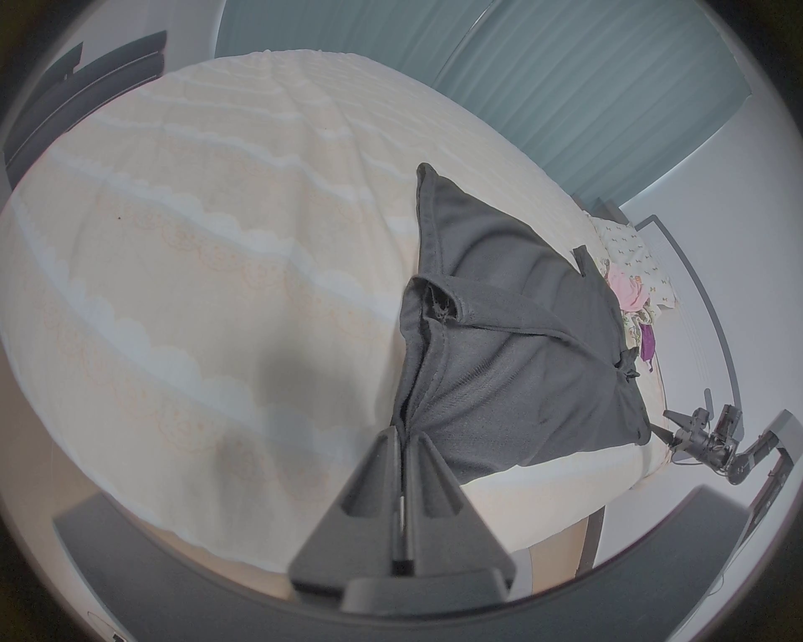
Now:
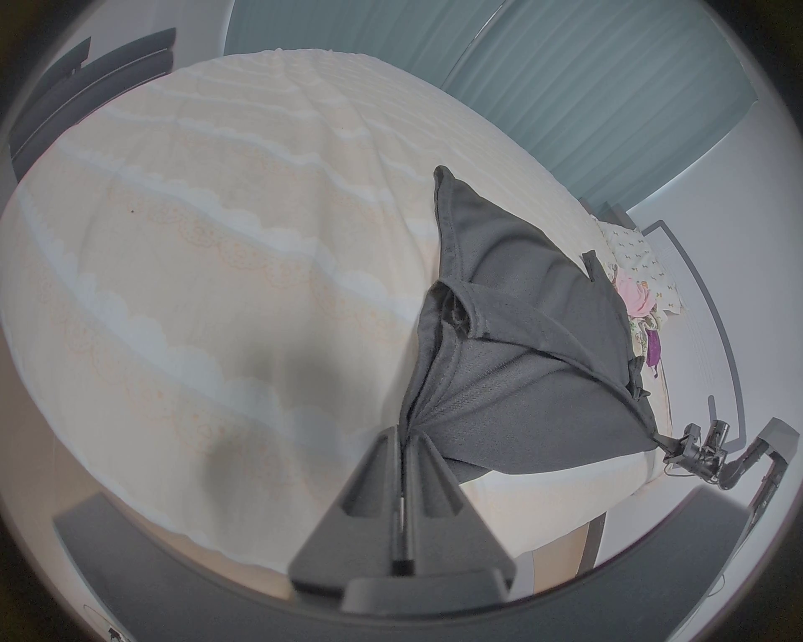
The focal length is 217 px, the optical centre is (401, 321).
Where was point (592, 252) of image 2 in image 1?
[583, 247]
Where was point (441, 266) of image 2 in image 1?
[420, 263]
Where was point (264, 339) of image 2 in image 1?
[241, 338]
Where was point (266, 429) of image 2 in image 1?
[242, 425]
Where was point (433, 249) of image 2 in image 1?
[414, 246]
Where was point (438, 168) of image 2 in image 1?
[421, 166]
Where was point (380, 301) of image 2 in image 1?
[357, 299]
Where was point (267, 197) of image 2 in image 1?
[246, 200]
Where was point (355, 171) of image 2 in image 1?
[335, 171]
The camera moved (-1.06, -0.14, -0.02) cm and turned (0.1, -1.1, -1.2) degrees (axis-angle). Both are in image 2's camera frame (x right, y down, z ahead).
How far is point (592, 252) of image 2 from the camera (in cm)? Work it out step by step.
In image 1: (583, 247)
Lens distortion: too large to triangulate
Depth by eye ~ 37.6 cm
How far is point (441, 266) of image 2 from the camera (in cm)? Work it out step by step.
In image 1: (420, 263)
Lens distortion: small
Corrected for the turn = (420, 263) rotated by (-0.1, 1.1, 1.2) degrees = (425, 264)
Parallax in x = 425 - 441 = -16 px
Pixels from centre = 425 - 401 = 24 px
Depth = (focal length * move right - pixels from centre * move ahead) / parallax = (217 * (-1.06) - 24 * (-0.02)) / (-16) = (-230.02 - (-0.48)) / (-16) = -229.54 / (-16) = 14.3 cm
